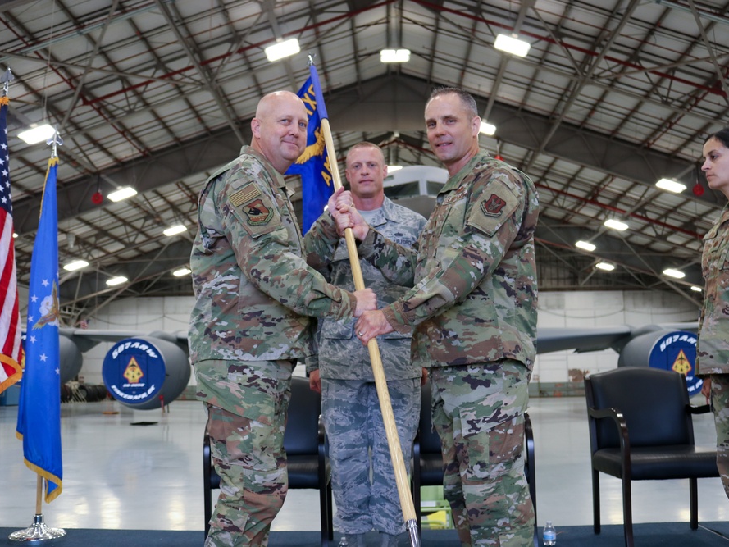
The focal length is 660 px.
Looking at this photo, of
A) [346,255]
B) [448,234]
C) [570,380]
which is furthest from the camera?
[570,380]

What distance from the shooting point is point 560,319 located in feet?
87.3

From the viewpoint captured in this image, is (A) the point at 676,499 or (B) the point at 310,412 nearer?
(B) the point at 310,412

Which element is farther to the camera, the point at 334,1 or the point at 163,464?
the point at 334,1

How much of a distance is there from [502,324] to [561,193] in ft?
63.9

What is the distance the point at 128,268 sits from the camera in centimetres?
2607

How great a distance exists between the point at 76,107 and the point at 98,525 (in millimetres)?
10971

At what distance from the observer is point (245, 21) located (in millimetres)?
12411

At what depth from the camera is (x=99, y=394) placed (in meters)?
25.4

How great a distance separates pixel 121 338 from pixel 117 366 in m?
3.26

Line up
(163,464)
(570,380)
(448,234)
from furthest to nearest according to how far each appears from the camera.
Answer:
(570,380) > (163,464) > (448,234)

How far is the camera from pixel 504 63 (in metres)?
13.9

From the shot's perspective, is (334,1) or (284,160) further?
(334,1)

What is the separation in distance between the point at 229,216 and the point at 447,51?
1373cm

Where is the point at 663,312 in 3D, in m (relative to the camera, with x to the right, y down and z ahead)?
(12.04, 1.58, 26.53)

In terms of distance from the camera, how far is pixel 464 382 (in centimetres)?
230

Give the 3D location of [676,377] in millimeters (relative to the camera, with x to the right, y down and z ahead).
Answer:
(1862, 622, 3938)

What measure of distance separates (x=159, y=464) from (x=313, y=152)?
5.02 meters

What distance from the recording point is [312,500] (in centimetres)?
530

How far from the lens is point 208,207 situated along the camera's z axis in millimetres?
2421

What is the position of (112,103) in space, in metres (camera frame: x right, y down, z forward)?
(-5.11, -3.44, 13.56)

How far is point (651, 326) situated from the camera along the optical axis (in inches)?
360

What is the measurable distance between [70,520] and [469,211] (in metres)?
3.64
